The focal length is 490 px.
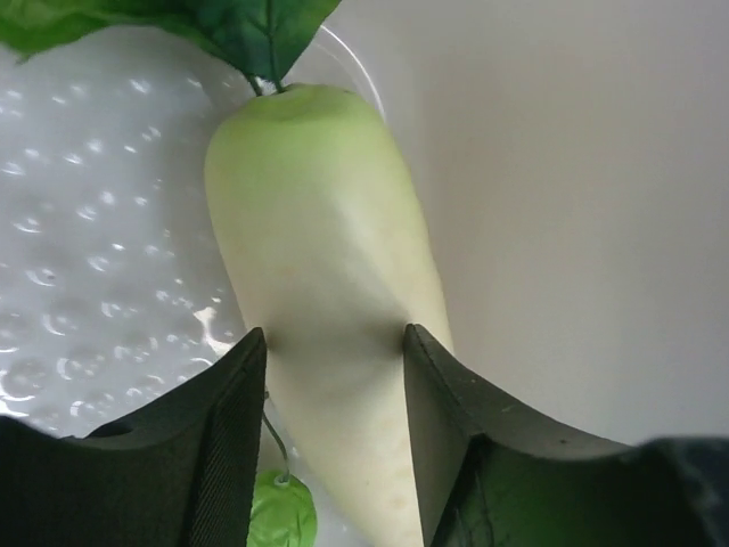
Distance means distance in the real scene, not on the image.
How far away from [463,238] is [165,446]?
0.182 meters

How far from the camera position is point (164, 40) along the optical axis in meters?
0.155

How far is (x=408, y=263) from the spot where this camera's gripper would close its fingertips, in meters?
0.031

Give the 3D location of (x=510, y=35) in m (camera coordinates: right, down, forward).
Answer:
(0.059, -0.096, 0.200)

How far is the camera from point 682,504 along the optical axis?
0.036 metres

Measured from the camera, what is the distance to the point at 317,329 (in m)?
0.145

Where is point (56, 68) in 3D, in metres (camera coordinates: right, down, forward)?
(-0.094, -0.062, 0.143)

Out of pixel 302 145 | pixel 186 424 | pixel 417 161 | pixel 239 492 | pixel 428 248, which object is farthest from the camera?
pixel 417 161

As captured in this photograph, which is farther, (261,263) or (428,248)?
(428,248)

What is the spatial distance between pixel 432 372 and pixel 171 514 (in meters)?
0.062

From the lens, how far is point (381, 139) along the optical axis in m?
0.143

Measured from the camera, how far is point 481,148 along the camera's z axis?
21.6cm

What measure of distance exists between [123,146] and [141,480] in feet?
0.446

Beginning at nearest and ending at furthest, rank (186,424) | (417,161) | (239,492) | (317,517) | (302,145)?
(186,424), (239,492), (302,145), (417,161), (317,517)

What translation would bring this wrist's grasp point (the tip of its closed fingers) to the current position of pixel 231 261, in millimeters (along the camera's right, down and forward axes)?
(-32, -23, -3)

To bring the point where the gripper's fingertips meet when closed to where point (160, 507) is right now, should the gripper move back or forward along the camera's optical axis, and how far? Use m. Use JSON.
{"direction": "back", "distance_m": 0.092}

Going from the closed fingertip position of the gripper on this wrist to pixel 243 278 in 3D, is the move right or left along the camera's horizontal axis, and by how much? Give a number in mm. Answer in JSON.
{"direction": "left", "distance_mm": 28}

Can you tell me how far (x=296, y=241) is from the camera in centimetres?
13.6

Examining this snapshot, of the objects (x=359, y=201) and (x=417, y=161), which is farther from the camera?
(x=417, y=161)

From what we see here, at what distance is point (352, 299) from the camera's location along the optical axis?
0.141 metres

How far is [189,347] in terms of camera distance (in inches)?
7.30

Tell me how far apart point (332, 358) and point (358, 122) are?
2.72 inches

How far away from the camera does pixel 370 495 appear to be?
167mm

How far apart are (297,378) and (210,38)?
4.11 inches

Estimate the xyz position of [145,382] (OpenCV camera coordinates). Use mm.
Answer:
(-83, 41, 181)

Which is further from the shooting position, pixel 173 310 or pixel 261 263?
pixel 173 310
